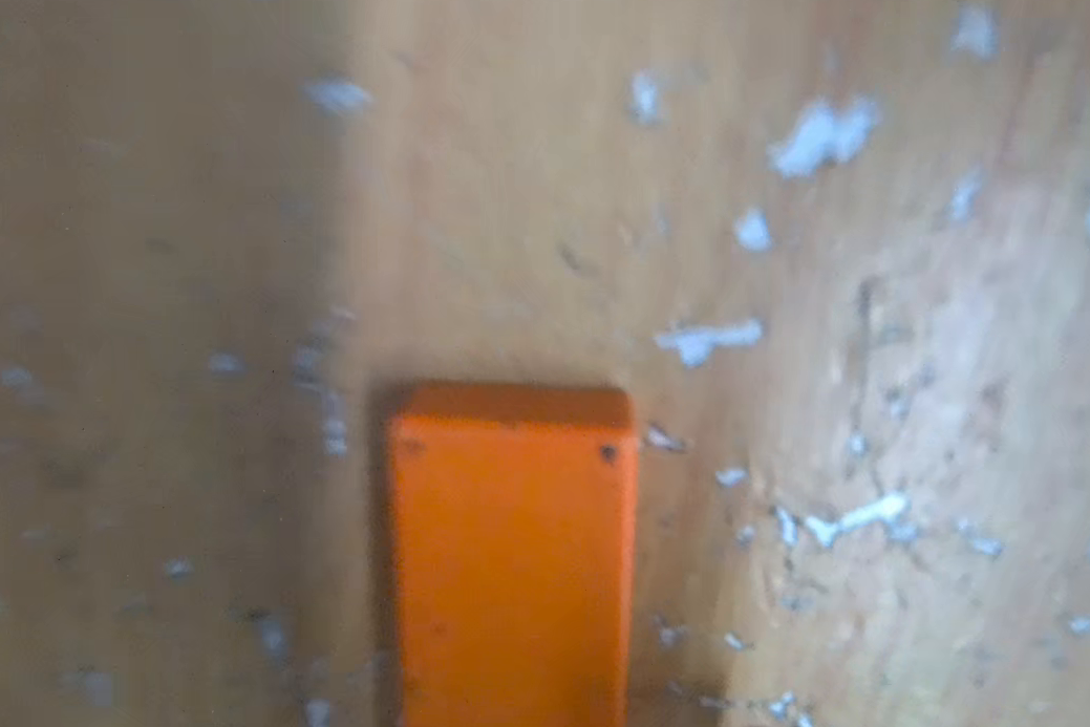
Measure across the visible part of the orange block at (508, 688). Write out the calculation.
Physical span ≈ 2.8 cm
Opposite edges: (404, 688), (625, 688)
Apparent span = 625 - 404 = 221 px
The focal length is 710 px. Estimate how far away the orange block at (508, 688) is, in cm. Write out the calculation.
Distance from the camera = focal length · physical span / apparent span = 710 · 2.8 / 221 = 9.0 cm
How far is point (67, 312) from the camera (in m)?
0.100
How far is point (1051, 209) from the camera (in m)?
0.079
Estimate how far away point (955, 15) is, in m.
0.075
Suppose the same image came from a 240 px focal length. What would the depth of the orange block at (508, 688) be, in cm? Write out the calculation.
Distance from the camera = focal length · physical span / apparent span = 240 · 2.8 / 221 = 3.0 cm
